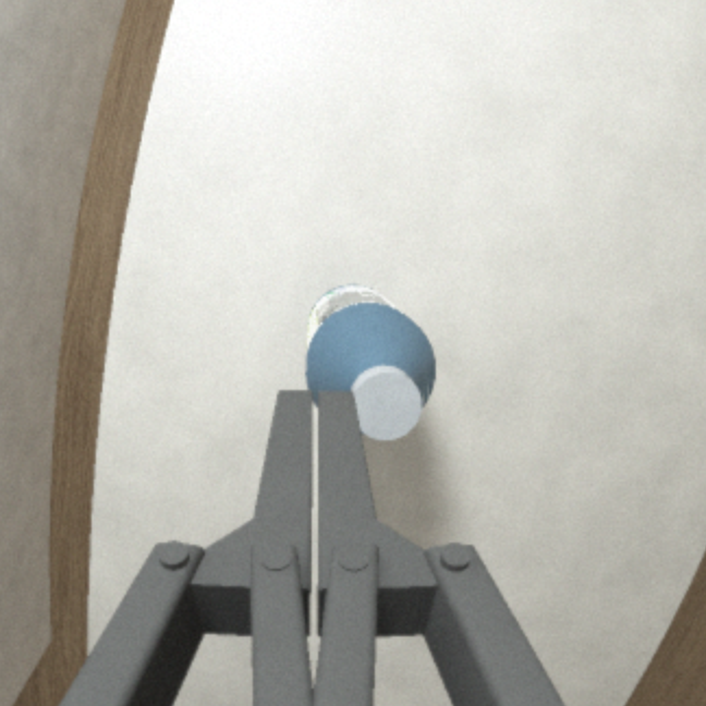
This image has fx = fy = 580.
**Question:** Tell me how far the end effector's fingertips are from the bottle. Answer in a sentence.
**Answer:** The bottle is located 0.149 m from the end effector's fingertips.

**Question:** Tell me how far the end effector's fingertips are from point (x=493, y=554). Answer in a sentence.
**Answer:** Point (x=493, y=554) is located 0.432 m from the end effector's fingertips.

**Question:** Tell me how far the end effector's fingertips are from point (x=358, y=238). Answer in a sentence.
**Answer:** Point (x=358, y=238) is located 0.325 m from the end effector's fingertips.

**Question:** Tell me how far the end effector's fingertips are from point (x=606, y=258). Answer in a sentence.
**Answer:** Point (x=606, y=258) is located 0.406 m from the end effector's fingertips.

